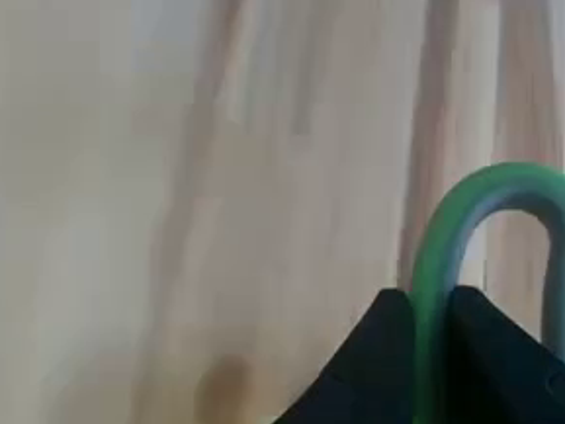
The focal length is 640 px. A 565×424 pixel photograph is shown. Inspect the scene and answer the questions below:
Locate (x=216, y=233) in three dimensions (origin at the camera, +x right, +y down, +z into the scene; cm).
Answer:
(-2.4, 0.8, 24.8)

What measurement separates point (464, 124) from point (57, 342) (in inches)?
7.77

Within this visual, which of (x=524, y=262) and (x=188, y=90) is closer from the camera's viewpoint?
(x=188, y=90)

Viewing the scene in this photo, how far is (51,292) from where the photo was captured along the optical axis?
0.743 feet

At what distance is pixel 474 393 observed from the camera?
7.2 centimetres

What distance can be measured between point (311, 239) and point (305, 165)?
0.032 metres

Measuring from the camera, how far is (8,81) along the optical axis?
239 millimetres

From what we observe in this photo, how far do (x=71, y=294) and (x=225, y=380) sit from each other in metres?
0.062

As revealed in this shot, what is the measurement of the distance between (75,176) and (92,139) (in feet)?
0.051

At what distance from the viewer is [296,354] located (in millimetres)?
246

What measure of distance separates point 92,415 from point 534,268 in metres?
0.198

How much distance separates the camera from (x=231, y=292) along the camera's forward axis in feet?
0.802

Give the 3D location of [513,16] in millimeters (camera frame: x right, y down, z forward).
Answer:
(123, -104, 322)

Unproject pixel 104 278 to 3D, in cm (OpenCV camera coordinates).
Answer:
(-6.2, 2.3, 23.2)

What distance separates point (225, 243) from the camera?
0.814ft

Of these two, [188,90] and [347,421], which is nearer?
[347,421]

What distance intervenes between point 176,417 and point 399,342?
0.166 meters

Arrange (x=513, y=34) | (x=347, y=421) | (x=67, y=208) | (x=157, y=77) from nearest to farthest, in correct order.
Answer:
(x=347, y=421) < (x=67, y=208) < (x=157, y=77) < (x=513, y=34)

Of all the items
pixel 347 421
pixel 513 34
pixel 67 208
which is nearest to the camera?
pixel 347 421

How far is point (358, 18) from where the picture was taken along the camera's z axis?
292mm

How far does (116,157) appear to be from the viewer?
244 mm

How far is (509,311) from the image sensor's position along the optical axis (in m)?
0.279

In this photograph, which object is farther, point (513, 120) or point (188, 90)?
point (513, 120)
